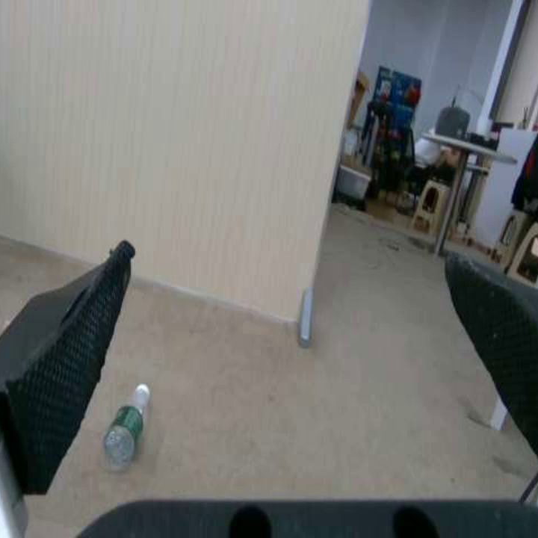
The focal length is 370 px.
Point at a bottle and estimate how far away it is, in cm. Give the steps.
Position in the image: (122, 436)
Edge pixels: (112, 422), (141, 431)
Apparent size = sqrt((141 - 112)^2 + (431 - 422)^2) = 30 px
Real size: about 5.4 cm
Depth = focal length * real size / apparent size = 370 * 5.4 / 30 = 66.6 cm
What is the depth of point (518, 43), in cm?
466.8
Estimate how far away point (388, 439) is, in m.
0.928
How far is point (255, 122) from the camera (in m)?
1.191
